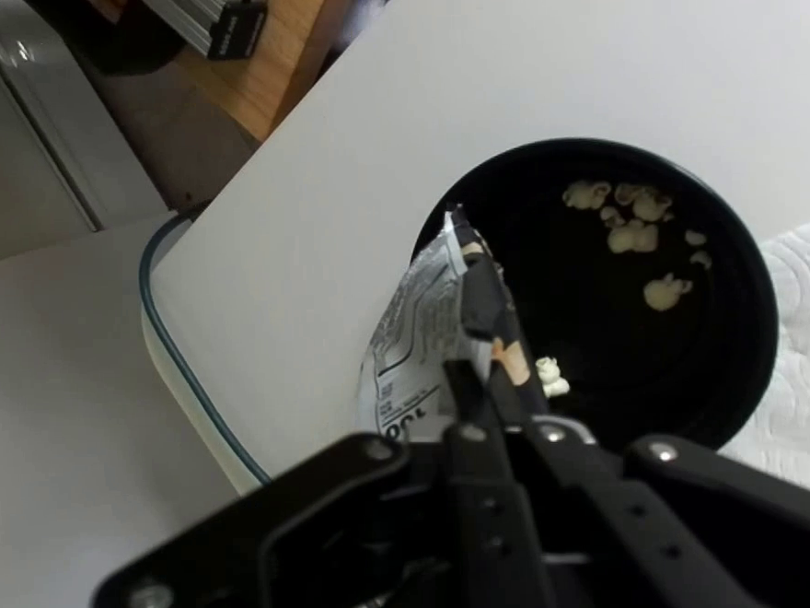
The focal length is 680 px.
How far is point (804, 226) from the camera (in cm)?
31.4
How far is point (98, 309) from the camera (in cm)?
123.0
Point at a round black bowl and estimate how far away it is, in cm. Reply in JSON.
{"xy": [668, 369], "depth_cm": 37.1}
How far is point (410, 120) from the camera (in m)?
0.402
